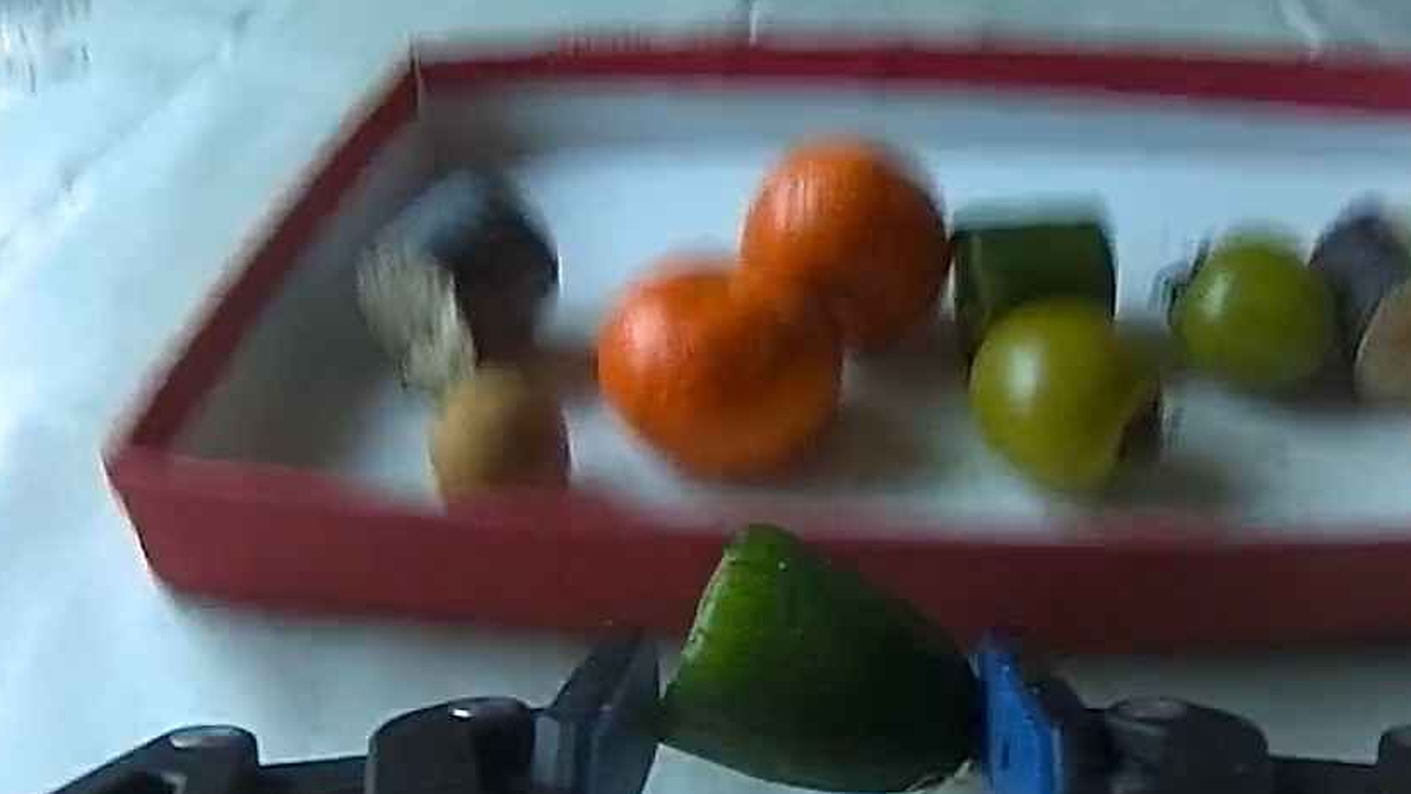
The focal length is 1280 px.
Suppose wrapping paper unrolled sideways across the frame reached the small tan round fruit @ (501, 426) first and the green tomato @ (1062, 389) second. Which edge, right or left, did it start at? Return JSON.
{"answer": "left"}

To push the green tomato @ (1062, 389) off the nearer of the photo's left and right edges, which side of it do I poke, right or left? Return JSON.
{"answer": "left"}

